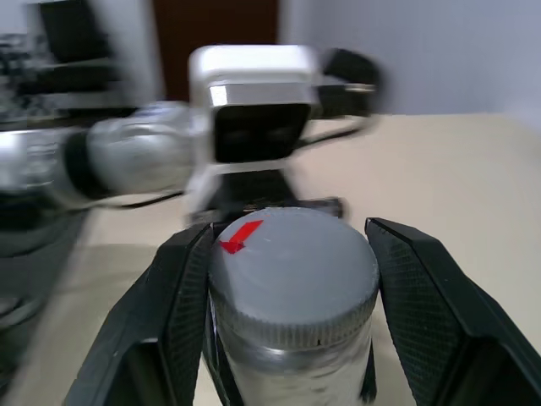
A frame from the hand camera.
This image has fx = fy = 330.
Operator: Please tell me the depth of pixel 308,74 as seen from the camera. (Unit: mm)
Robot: 134 mm
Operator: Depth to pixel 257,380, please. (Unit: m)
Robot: 0.086 m
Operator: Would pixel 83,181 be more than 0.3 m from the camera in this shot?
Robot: no
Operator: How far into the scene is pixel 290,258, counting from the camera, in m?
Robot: 0.089 m
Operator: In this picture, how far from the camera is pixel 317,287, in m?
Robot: 0.081 m
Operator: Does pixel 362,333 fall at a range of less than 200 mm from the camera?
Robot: yes
